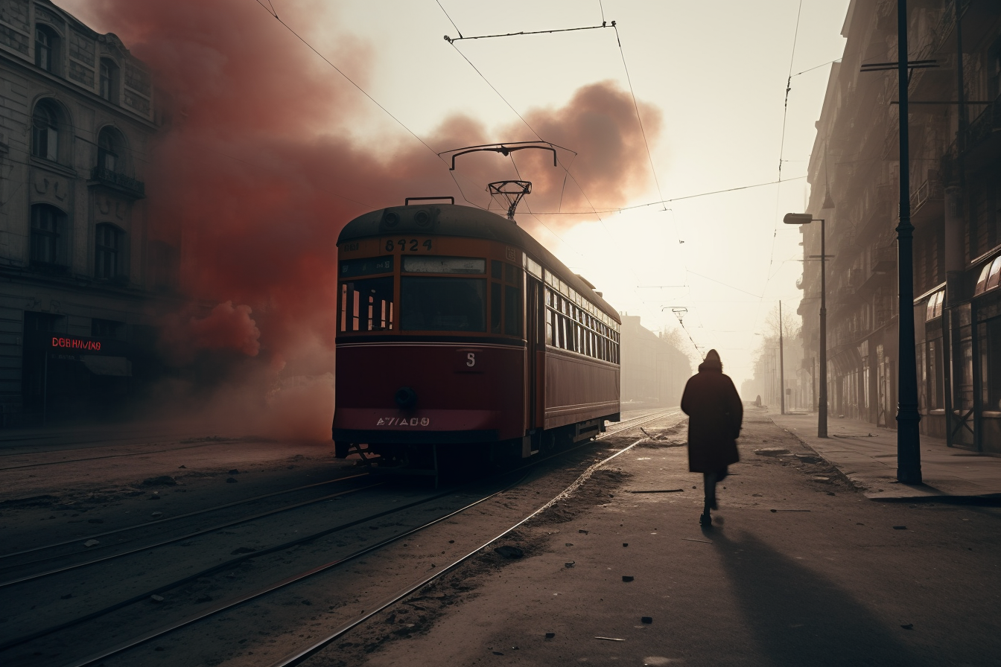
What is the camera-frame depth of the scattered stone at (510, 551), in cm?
657.4
